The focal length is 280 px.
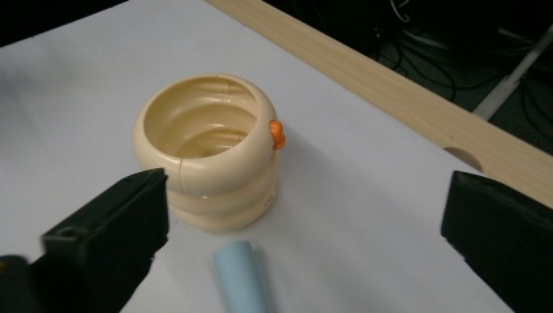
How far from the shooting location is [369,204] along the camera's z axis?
10.17 inches

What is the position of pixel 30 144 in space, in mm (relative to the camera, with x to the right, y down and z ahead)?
(-271, -14, 311)

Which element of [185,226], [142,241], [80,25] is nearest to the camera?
[142,241]

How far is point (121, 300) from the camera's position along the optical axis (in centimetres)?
6.4

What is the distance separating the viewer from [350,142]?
299 mm

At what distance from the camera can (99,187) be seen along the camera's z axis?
0.276 metres

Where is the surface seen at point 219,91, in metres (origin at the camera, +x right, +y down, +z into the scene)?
(-0.045, -0.051, 0.226)

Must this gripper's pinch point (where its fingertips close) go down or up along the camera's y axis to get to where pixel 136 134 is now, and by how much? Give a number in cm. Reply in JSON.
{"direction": "up", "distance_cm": 2.1}

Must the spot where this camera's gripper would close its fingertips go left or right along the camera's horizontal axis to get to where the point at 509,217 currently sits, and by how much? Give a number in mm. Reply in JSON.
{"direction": "right", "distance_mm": 46}

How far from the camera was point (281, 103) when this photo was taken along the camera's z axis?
0.336m

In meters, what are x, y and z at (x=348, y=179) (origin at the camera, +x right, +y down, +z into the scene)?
(0.070, 0.022, 0.274)

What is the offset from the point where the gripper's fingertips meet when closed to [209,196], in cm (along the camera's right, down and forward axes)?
(-5.3, 2.0, 7.6)

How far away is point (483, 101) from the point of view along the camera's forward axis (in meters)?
1.229

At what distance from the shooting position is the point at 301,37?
0.445 m

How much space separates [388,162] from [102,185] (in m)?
0.284

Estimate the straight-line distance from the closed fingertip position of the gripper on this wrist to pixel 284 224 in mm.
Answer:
147

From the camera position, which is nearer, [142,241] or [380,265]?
[142,241]

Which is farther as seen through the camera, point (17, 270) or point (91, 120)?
point (91, 120)

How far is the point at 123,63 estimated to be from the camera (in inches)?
15.36

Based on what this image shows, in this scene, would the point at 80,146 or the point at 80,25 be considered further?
the point at 80,25

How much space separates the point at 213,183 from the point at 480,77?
5.273 ft

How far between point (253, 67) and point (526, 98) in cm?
145.7

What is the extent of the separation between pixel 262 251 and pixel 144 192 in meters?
0.182

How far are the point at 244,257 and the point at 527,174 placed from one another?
0.306 m

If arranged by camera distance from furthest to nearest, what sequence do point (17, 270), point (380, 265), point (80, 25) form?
point (80, 25)
point (380, 265)
point (17, 270)

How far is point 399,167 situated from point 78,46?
1.535 feet

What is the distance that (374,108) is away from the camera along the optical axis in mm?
326
